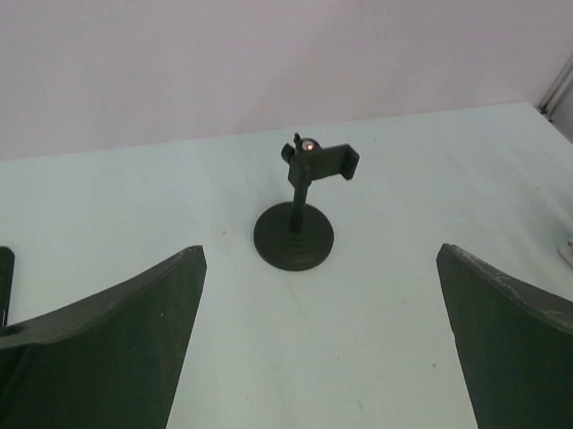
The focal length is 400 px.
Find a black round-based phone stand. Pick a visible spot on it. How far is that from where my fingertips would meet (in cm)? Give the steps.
Where the fingertips would meet: at (320, 246), depth ≈ 14.9 cm
Black round-based phone stand: at (291, 251), depth ≈ 53.8 cm
Ahead = object depth − fingertip depth = 53.8 − 14.9 = 38.9 cm
Right of the fingertips ≈ -4.3 cm
Down from the fingertips ≈ 5.3 cm
Straight-line distance = √(ahead² + right² + down²) = √(38.9² + (-4.3)² + 5.3²) = 39.5 cm
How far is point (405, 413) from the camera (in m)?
0.440
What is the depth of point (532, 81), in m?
0.858
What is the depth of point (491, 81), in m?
0.812
